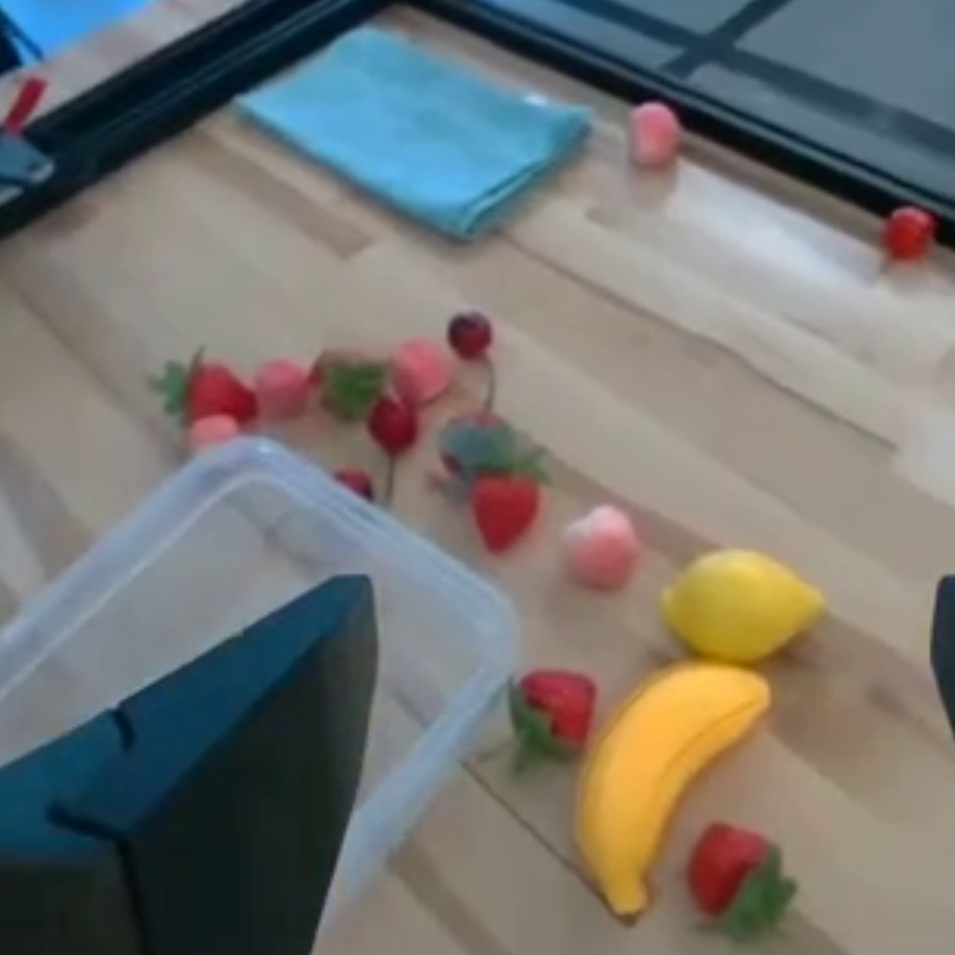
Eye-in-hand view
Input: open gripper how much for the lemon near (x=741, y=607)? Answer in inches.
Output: about 2.0 inches
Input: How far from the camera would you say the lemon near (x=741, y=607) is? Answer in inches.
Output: about 15.3 inches
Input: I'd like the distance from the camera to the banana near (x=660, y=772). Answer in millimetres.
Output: about 361 millimetres
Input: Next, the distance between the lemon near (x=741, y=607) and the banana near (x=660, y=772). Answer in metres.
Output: about 0.069 metres
